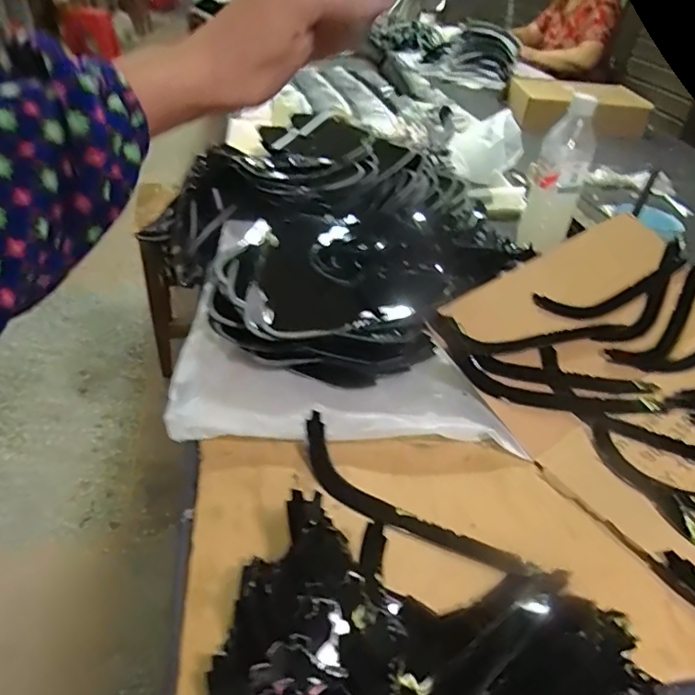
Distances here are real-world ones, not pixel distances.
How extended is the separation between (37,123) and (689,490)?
0.52m

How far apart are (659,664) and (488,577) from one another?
11.7 centimetres

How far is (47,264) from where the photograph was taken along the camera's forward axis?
0.24 meters

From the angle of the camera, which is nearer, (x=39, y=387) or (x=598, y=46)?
(x=39, y=387)

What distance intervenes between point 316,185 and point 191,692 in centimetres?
63.4

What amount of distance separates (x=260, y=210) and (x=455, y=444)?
478 millimetres

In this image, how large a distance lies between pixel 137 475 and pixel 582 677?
1310mm

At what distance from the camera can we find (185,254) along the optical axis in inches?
31.99

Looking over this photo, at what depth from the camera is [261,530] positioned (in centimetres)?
39.9

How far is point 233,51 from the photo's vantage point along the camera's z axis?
0.30 metres

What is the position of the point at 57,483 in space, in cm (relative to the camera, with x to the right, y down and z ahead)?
(-76.4, 35.7, 138.2)

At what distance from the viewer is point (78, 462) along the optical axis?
1.43m

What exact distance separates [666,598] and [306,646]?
27.3 centimetres

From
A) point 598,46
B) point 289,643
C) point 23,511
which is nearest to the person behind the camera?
point 289,643

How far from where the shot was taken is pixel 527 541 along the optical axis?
0.41 meters

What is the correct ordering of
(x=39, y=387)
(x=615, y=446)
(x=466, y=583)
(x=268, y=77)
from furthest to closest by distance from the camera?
(x=39, y=387) > (x=615, y=446) > (x=466, y=583) > (x=268, y=77)

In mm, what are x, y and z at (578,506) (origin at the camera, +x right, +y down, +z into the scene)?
(195, 134, 442)

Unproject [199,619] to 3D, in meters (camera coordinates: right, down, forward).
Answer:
(-0.100, 0.184, 0.355)

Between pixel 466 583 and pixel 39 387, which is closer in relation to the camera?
pixel 466 583

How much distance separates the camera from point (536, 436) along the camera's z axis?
1.610 feet

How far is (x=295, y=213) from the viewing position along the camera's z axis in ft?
2.54

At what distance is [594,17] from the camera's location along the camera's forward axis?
7.252ft

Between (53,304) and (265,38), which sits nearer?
(265,38)
